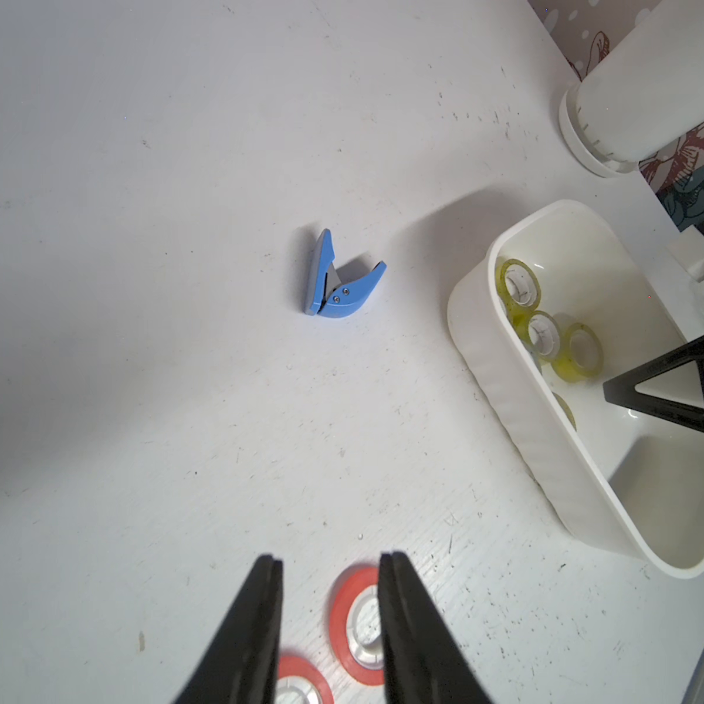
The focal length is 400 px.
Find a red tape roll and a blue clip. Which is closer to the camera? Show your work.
Red tape roll: pixel (338, 643), depth ≈ 22.3 cm
Blue clip: pixel (335, 297), depth ≈ 26.3 cm
Comparison: 22.3 < 26.3
Answer: red tape roll
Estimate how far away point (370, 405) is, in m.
0.275
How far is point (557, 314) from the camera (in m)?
0.368
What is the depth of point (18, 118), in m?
0.243
